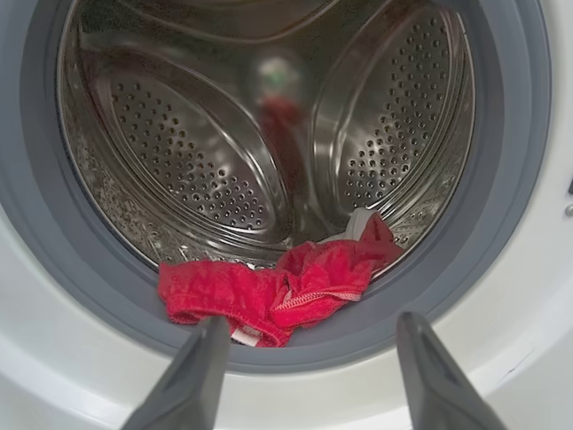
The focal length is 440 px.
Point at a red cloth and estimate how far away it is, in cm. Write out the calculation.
Location: (273, 300)
Edge pixels: (169, 317), (381, 268)
Size in the image = sqrt((381 - 169)**2 + (317 - 268)**2) = 218 px
Real size ~ 18.3 cm
Depth = focal length * real size / size in the image = 440 * 18.3 / 218 = 36.9 cm
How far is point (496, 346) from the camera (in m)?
0.335
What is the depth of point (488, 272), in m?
0.306
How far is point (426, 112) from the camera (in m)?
0.580
